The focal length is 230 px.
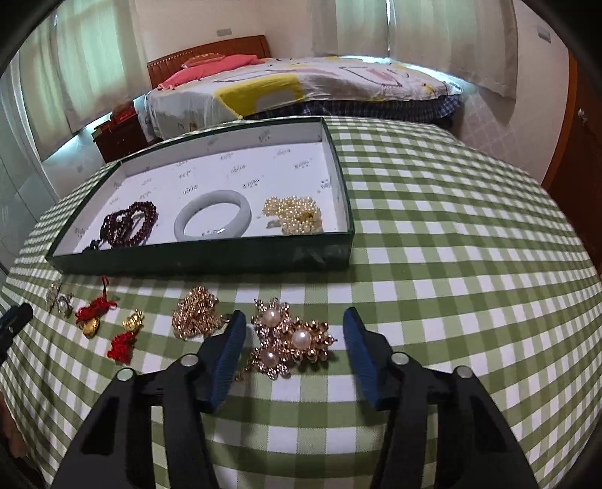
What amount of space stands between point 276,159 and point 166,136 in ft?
4.281

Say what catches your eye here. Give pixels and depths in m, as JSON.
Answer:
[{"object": "pearl-and-gold brooch", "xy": [291, 344], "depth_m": 0.106}, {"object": "green tray", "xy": [202, 257], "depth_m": 0.138}]

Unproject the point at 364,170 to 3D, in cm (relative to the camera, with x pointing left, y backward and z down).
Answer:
(-7.5, -22.3, -9.3)

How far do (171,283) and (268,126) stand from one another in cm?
22.4

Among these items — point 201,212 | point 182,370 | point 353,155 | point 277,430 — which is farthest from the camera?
point 353,155

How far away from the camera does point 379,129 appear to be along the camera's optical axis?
0.280 meters

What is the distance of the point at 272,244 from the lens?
0.416ft

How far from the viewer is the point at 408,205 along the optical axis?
18.4cm

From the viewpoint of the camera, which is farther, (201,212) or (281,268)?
(201,212)

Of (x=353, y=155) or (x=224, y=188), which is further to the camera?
(x=353, y=155)

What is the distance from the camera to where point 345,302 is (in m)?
0.133

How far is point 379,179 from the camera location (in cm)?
21.2

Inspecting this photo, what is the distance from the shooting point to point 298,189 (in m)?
0.207

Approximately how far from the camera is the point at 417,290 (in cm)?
13.2

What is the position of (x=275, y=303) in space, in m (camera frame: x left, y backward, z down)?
(0.009, -0.123, 0.024)

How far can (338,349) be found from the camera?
11.6 centimetres

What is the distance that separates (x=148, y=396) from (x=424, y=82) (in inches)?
53.25

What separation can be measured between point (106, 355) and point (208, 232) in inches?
5.21
